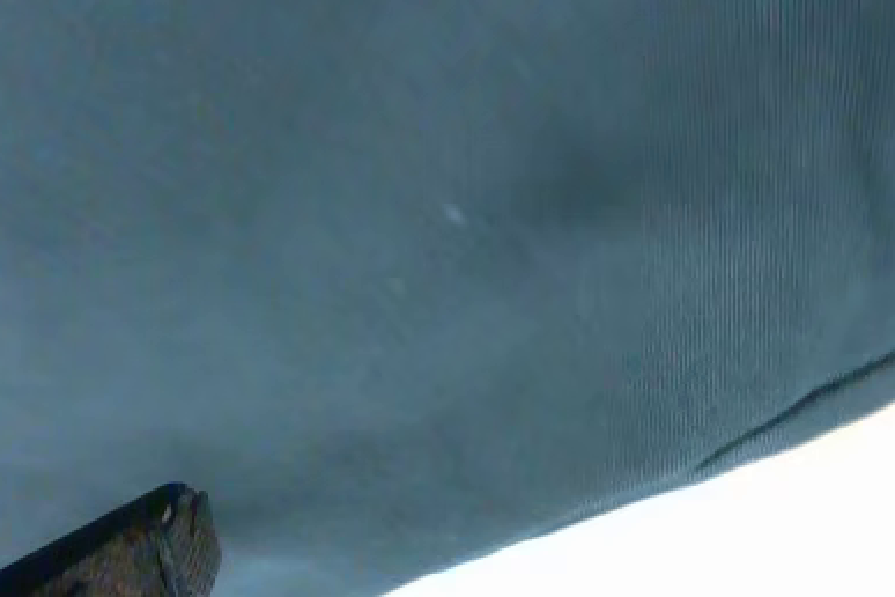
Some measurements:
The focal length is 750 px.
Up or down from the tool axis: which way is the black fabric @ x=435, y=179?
up
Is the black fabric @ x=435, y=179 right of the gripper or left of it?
left
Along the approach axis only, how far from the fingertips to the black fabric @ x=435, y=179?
5.5 centimeters
